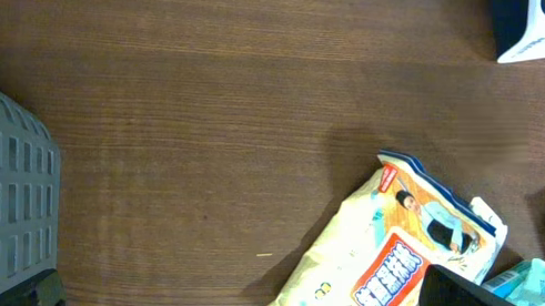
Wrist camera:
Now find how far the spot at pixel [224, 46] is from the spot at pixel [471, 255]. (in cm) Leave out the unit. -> 32.2
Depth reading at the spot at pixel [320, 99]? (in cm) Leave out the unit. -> 40.0
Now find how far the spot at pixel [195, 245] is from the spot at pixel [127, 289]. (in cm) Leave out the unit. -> 8.2
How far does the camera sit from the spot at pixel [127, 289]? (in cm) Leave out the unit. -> 35.2
